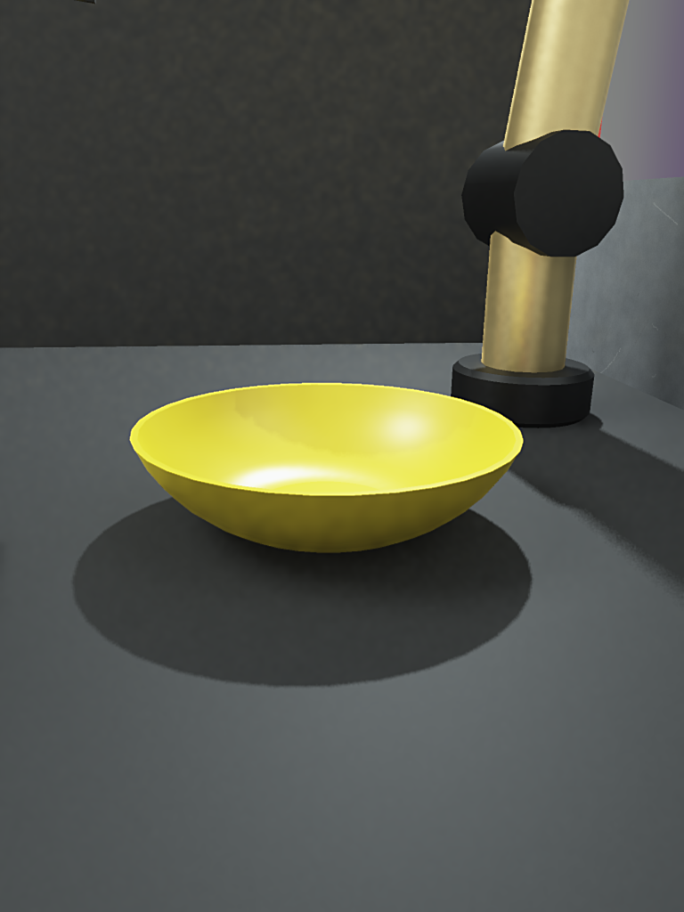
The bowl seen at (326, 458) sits 0.410m from the camera.
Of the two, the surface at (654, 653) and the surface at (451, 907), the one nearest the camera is the surface at (451, 907).
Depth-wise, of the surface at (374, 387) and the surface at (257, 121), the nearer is the surface at (374, 387).
